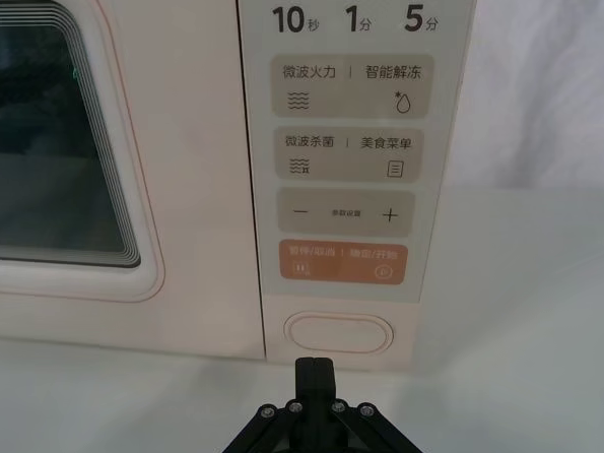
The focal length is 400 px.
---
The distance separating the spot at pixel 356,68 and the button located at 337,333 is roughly 5.2 in.
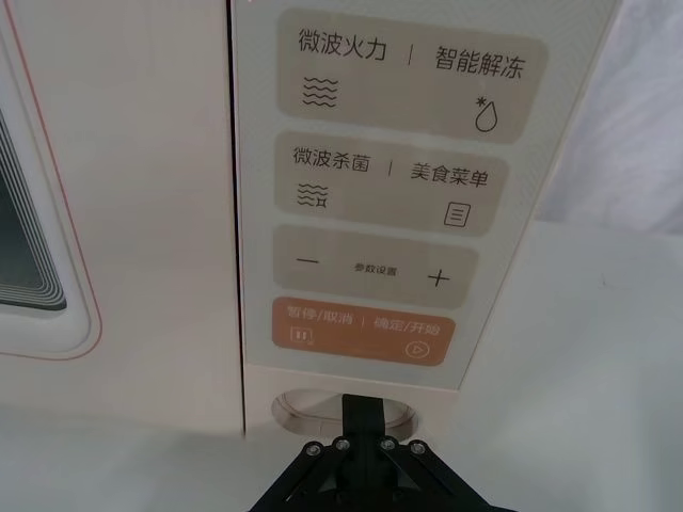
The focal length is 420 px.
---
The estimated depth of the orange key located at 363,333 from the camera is 5.4 in.
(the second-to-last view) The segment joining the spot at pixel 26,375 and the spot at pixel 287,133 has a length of 8.7 in.
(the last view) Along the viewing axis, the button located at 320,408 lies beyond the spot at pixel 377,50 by 3.0 in.
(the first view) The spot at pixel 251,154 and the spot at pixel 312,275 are 2.6 in apart.
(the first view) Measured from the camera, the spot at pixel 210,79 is 5.9 in away.
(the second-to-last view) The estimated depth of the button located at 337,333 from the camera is 8.3 in.
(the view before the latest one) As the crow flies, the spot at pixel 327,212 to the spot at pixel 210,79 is 2.8 in.
